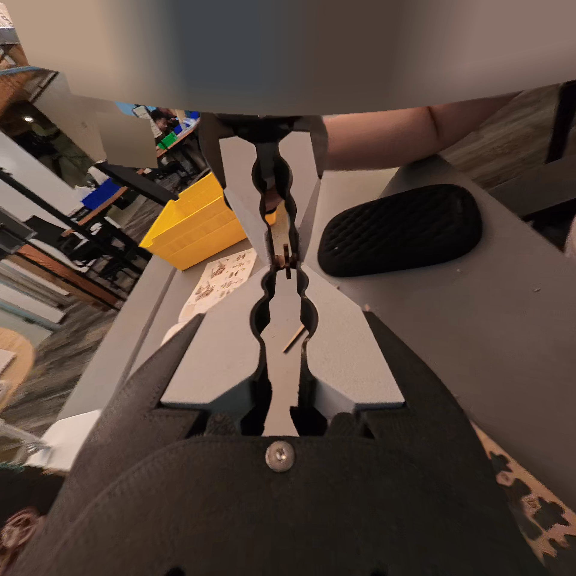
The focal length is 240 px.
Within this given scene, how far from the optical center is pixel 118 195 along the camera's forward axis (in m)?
1.99

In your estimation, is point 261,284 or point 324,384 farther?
point 261,284

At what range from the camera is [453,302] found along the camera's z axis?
22.2 cm

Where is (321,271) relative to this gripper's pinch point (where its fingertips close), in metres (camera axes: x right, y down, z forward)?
(0.047, -0.008, 0.183)

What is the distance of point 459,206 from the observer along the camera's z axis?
0.861ft

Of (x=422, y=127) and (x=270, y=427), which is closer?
(x=270, y=427)

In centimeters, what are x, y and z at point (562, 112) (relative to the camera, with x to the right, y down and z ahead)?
(60.1, -38.4, 53.0)

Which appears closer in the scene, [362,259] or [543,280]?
[543,280]

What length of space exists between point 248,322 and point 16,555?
35.7 centimetres

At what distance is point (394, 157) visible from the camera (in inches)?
12.70

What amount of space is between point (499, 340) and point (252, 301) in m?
0.20

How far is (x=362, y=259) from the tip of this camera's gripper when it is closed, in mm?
160

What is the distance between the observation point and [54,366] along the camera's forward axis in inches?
101.41

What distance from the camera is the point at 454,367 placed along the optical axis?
0.626ft

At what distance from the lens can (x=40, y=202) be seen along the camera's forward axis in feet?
4.87

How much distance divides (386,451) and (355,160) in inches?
13.41

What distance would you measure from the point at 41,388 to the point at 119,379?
303.4 cm

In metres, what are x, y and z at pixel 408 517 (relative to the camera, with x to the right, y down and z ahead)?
(0.021, 0.040, 0.042)

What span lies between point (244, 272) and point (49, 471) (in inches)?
13.15

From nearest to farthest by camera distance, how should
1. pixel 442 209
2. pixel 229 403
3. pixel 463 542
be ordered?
1. pixel 463 542
2. pixel 229 403
3. pixel 442 209

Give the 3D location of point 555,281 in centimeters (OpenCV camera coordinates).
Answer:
(21.3, -0.5, 19.2)

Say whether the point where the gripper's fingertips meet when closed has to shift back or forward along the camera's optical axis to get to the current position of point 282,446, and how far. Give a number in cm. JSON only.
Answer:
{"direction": "back", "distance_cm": 10.1}

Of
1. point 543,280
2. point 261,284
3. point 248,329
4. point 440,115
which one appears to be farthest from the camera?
point 440,115

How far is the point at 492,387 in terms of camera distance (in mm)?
172

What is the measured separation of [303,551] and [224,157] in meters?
0.19

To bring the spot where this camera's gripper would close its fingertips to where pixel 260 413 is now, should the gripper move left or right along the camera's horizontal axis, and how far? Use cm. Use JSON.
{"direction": "left", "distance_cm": 2.8}

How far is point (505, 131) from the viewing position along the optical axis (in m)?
1.36
